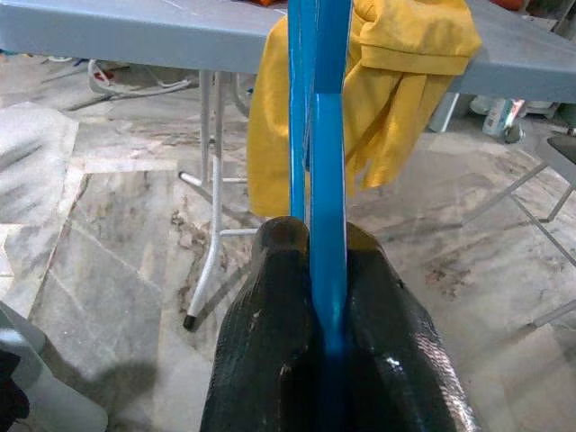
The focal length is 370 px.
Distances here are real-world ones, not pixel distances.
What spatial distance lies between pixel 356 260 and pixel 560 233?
1.619m

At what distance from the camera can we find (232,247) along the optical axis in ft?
3.442

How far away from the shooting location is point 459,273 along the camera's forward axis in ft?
3.682

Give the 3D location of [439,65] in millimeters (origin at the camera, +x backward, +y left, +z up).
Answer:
(-381, -158, 158)

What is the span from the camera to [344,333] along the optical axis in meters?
0.060

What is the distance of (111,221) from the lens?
1062 millimetres

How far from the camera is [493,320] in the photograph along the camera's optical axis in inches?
40.16

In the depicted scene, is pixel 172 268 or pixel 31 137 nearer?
pixel 172 268

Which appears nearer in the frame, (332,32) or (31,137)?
(332,32)

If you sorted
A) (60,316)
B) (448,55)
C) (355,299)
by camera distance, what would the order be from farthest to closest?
(60,316) → (448,55) → (355,299)

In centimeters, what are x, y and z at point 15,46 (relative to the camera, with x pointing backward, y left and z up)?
(-33.2, 24.8, 15.4)

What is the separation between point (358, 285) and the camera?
0.205ft

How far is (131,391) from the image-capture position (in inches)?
30.46

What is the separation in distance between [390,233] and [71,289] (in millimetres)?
924

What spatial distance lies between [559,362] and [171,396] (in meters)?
0.993

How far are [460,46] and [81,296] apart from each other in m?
0.939

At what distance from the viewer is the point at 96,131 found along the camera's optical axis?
1350 mm

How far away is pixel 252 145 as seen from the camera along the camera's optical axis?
421 millimetres

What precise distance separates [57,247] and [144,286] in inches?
10.82

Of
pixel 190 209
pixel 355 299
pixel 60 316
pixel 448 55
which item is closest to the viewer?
pixel 355 299

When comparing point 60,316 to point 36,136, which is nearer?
point 60,316

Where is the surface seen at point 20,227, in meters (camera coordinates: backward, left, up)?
(-1.002, 0.740, -0.032)

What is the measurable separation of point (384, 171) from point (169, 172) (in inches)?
38.53
